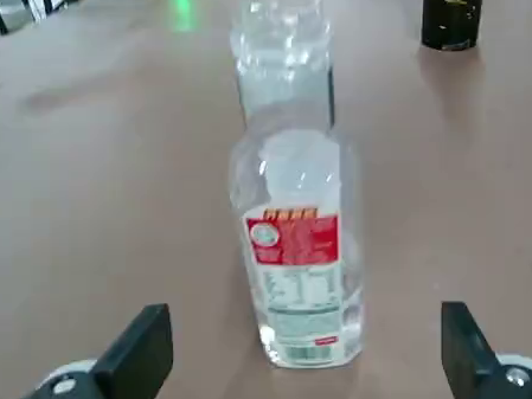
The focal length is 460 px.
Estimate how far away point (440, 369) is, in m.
0.257
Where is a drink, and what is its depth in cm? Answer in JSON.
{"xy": [293, 171], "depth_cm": 19.5}
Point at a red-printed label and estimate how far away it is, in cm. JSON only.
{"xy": [290, 237], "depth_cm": 20.6}
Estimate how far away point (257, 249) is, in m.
0.212
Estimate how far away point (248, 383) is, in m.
0.256
